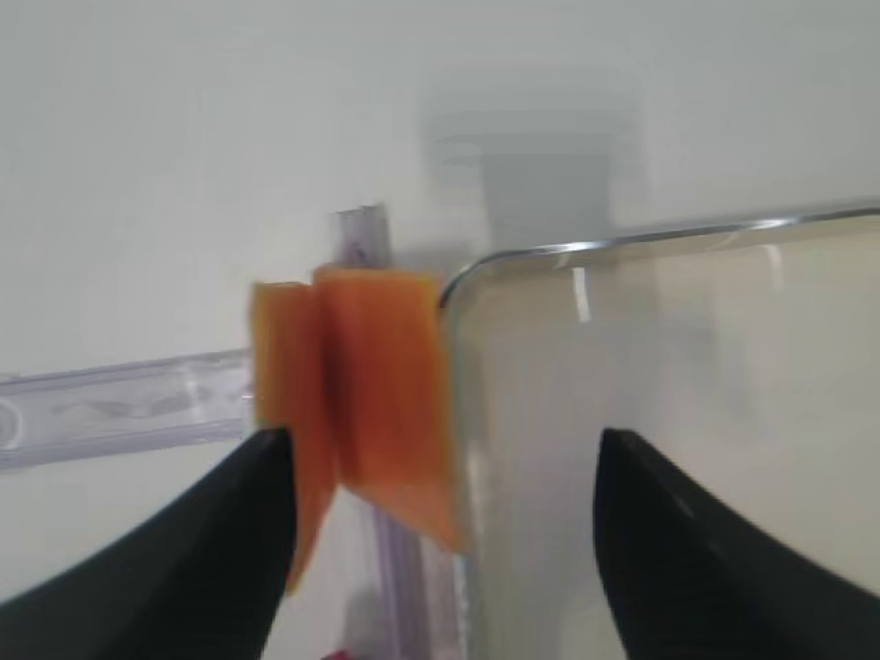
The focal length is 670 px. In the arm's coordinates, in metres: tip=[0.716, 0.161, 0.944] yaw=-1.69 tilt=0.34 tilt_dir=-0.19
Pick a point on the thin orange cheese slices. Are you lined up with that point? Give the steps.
Thin orange cheese slices: pixel (366, 414)
Where the gripper would land: (437, 389)
Gap right in the picture: about -0.023 m
Gap up in the picture: about -0.013 m
Picture right, in the arm's axes = (cos(yaw), sin(yaw)) = (cos(-1.69), sin(-1.69)) = (-0.119, -0.993)
Picture up, in the arm's axes = (-sin(yaw), cos(yaw)) = (0.993, -0.119)
Move = gap right * picture right + gap up * picture up = -0.023 * (-0.119, -0.993) + (-0.013) * (0.993, -0.119) = (-0.010, 0.024) m
Goal = tip + move = (0.716, 0.161) + (-0.010, 0.024) = (0.706, 0.185) m
Distance to move = sqrt((-0.010)^2 + 0.024^2) = 0.026 m
Lined up (within 0.02 m)? 0.026 >= 0.02, so no
